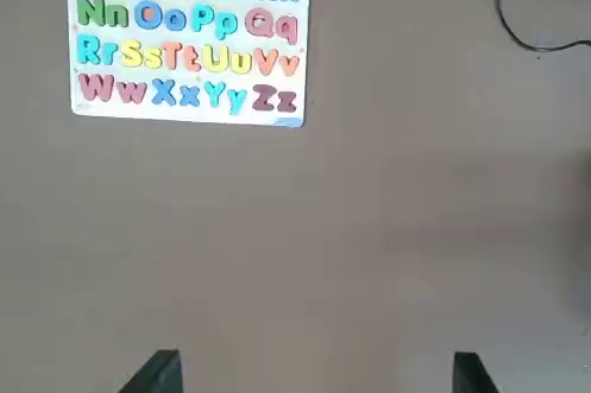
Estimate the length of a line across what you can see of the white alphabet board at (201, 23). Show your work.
Real size: about 30.1 cm
Endpoints: (68, 23), (307, 23)
Apparent size = 307 - 68 = 239 px
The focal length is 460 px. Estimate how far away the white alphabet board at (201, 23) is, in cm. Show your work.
Depth = focal length * real size / apparent size = 460 * 30.1 / 239 = 57.9 cm
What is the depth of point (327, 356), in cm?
67.1
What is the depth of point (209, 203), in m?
0.62
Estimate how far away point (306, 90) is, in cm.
59.9
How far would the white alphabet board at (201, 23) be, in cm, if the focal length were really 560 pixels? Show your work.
Depth = focal length * real size / apparent size = 560 * 30.1 / 239 = 70.5 cm
